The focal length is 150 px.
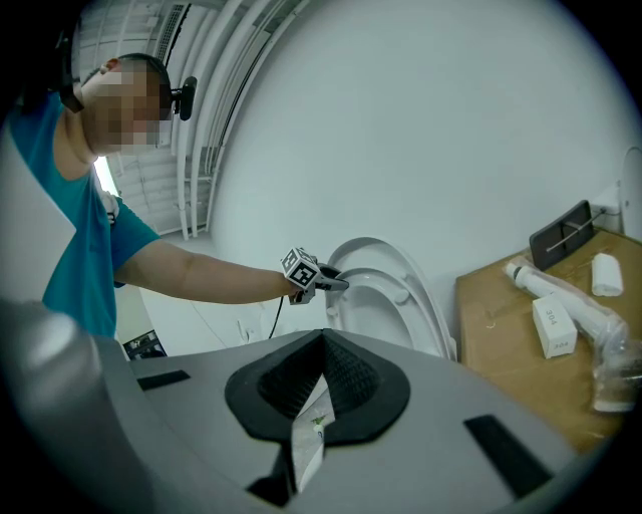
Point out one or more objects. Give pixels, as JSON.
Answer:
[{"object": "white slip", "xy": [309, 430]}]

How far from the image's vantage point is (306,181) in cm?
80.8

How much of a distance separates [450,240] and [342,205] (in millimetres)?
492

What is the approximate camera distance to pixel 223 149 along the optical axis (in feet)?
4.036

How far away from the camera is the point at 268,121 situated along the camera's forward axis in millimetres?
845

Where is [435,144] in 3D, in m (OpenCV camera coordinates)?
(0.403, -0.398, 0.395)

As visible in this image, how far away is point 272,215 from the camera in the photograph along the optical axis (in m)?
1.102

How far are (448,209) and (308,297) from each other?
57.4 cm

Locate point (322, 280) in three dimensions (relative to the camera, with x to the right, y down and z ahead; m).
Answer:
(-0.002, 0.069, 0.410)

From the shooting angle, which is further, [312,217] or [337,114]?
[312,217]

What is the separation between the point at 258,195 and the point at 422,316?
1314 millimetres

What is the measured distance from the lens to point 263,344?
83 millimetres

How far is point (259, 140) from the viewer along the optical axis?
0.955 m

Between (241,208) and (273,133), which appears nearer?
(273,133)

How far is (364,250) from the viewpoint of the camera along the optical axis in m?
0.475

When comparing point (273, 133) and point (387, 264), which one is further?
point (273, 133)

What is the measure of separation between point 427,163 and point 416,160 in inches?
1.68

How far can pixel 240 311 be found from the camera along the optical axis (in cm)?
242.3
